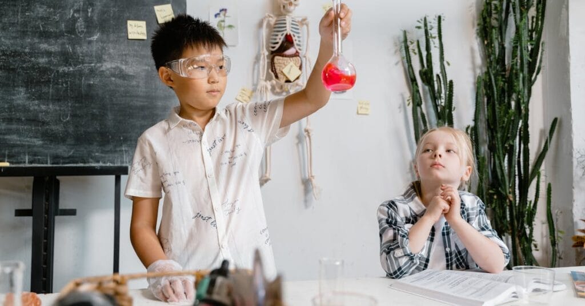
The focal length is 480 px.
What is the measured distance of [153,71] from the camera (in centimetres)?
256

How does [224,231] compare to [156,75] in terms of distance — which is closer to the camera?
[224,231]

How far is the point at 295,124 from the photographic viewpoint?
289 centimetres

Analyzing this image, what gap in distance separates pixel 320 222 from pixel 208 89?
64.7 inches

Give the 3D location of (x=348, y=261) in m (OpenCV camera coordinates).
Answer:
(0.34, 0.67, 2.98)

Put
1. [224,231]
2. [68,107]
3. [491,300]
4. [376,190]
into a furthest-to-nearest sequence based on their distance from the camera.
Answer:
1. [376,190]
2. [68,107]
3. [224,231]
4. [491,300]

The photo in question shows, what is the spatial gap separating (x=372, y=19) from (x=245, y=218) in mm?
1946

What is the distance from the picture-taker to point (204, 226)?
55.9 inches

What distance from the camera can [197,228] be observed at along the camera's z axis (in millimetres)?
1427

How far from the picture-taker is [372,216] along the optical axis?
3.02 metres

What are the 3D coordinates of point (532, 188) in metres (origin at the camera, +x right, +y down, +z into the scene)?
(1.54, 0.23, 3.11)

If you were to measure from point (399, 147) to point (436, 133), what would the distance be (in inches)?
53.4

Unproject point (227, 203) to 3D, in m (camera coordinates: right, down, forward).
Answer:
(-0.20, 0.15, 1.47)

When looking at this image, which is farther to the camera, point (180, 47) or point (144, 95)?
point (144, 95)

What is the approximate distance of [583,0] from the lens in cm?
290

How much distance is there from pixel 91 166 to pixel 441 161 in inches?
66.0

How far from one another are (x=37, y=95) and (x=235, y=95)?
102 cm

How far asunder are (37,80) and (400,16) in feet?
6.90

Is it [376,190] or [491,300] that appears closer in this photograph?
[491,300]

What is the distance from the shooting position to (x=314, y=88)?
58.8 inches

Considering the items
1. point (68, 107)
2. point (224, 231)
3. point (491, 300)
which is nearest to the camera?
point (491, 300)

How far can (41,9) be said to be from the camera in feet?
8.07

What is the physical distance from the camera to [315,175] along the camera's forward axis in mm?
2904
